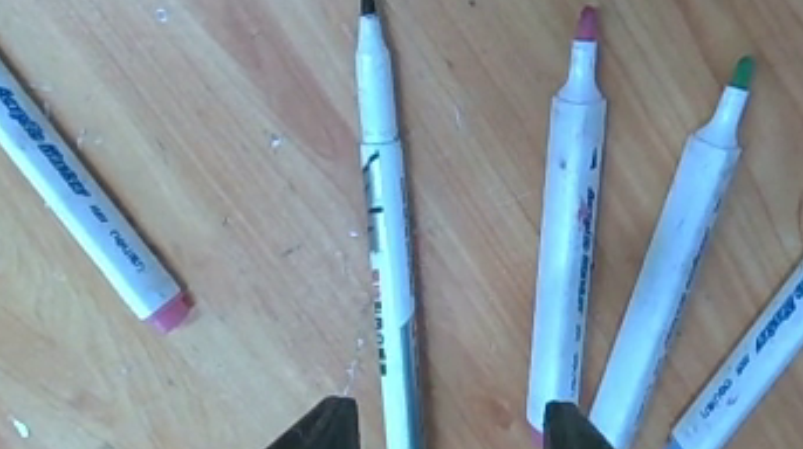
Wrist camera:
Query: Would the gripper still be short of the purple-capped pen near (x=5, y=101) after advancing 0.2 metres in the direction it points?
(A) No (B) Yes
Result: A
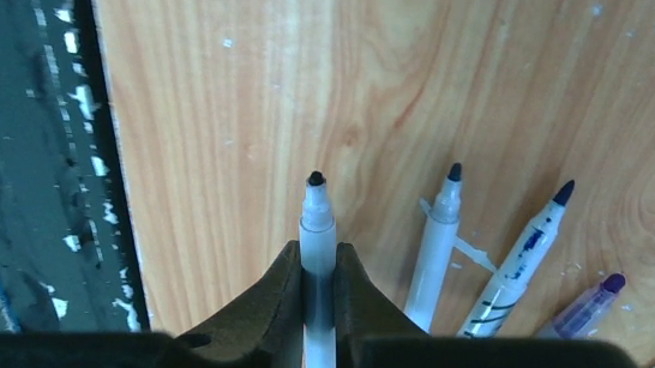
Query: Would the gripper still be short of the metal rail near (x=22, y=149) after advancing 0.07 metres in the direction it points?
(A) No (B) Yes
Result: A
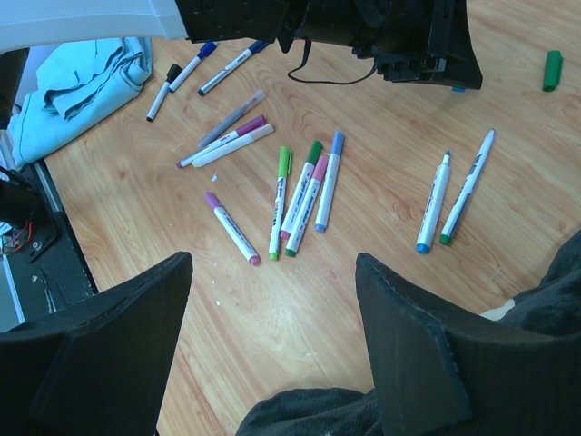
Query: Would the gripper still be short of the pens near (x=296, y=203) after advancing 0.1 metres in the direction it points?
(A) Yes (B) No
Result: A
